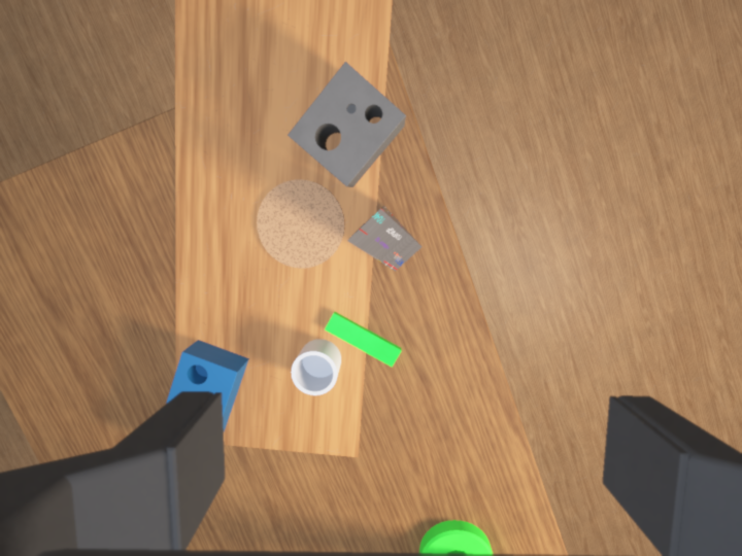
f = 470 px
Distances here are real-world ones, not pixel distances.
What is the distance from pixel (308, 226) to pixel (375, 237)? 11 cm
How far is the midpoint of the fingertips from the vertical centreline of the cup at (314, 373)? 16 cm
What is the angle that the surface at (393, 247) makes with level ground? 61°
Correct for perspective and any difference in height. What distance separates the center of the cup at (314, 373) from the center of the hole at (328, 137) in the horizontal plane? 25 cm
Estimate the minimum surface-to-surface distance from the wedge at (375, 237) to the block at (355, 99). 4 cm
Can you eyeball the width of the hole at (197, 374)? 2 cm
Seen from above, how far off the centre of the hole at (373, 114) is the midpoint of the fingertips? 13 cm
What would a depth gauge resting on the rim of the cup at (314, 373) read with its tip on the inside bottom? 4 cm
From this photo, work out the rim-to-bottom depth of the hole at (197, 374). 2 cm
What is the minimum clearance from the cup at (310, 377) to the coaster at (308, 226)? 9 cm
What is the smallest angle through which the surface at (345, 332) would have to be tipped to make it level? 0°
